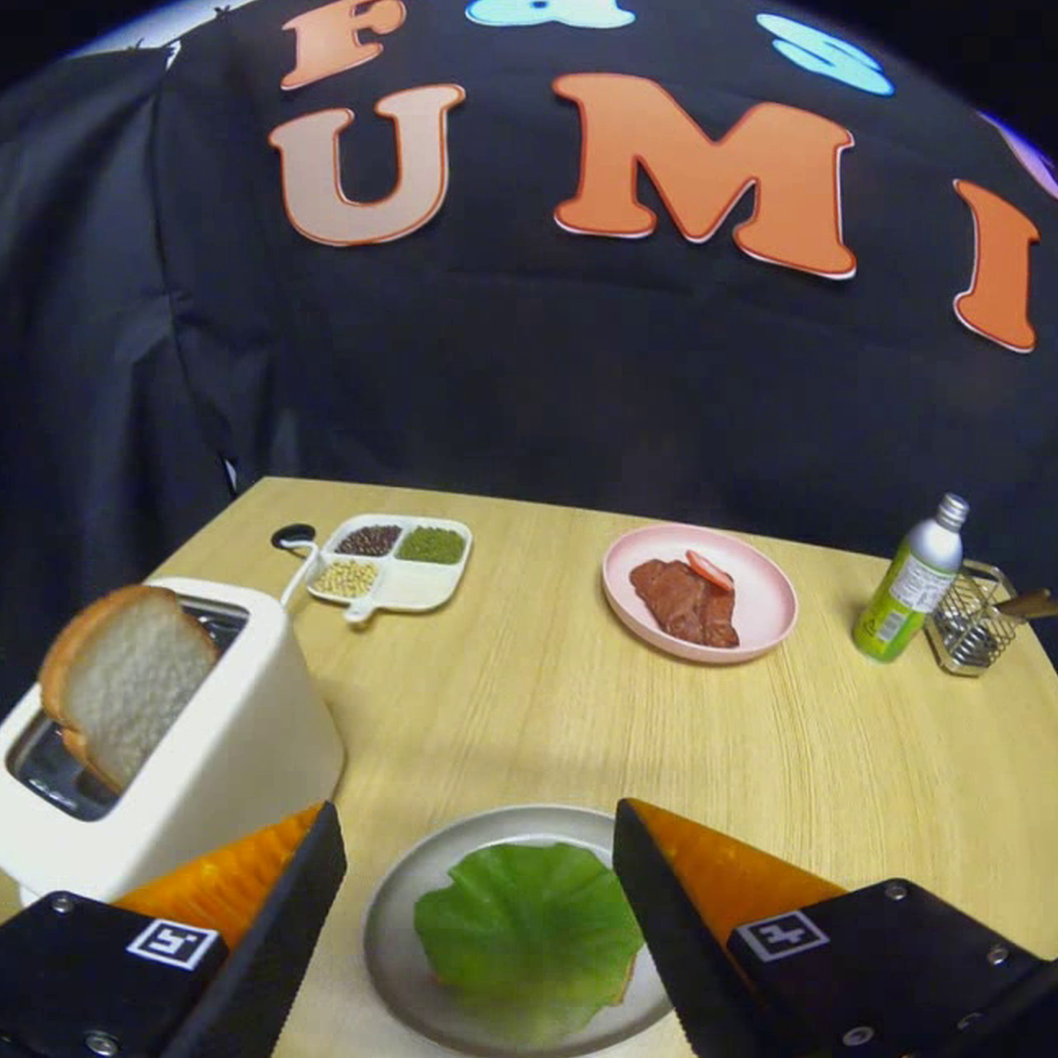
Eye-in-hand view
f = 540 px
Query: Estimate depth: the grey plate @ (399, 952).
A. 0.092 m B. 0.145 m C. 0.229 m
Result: C
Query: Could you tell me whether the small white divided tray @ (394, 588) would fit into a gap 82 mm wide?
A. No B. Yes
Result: A
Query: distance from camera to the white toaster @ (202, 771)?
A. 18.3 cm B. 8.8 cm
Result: A
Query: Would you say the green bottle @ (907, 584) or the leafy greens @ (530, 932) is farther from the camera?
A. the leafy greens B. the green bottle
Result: B
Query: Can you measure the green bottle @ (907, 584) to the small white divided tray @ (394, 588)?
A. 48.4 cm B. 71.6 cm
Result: A
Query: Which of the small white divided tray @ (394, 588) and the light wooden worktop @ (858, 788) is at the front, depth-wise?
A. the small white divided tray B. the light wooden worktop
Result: B
